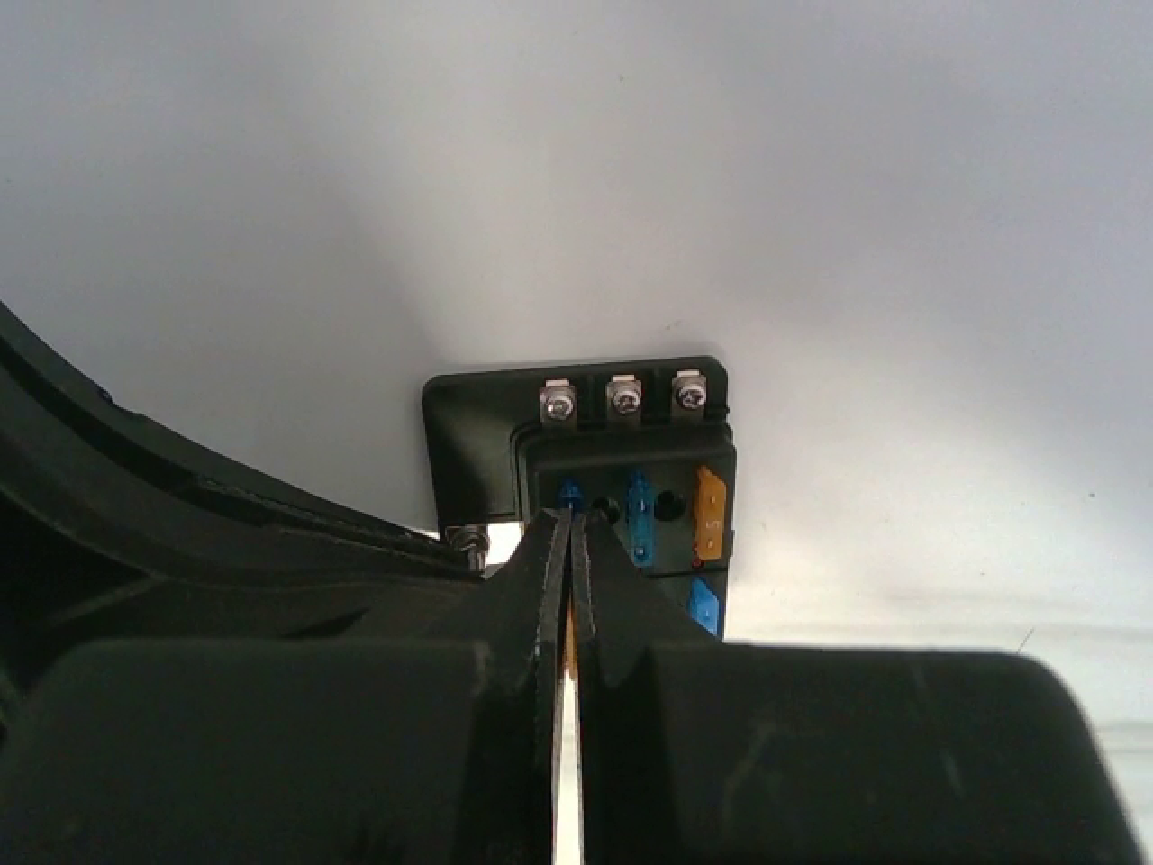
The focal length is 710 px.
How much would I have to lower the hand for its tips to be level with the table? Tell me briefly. The tips are 0.023 m up.
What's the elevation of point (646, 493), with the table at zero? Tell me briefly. Its height is 0.017 m.
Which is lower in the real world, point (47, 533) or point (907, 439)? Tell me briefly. It's point (907, 439).
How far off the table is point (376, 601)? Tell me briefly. Its height is 0.050 m.
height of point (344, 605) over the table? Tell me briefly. It's 0.056 m up.
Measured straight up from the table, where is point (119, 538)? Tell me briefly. It's 0.075 m up.
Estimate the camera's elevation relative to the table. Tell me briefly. The camera is at 0.148 m.
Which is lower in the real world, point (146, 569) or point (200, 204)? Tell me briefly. It's point (200, 204).
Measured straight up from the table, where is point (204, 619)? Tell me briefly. It's 0.072 m up.
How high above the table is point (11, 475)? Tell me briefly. It's 0.079 m up.
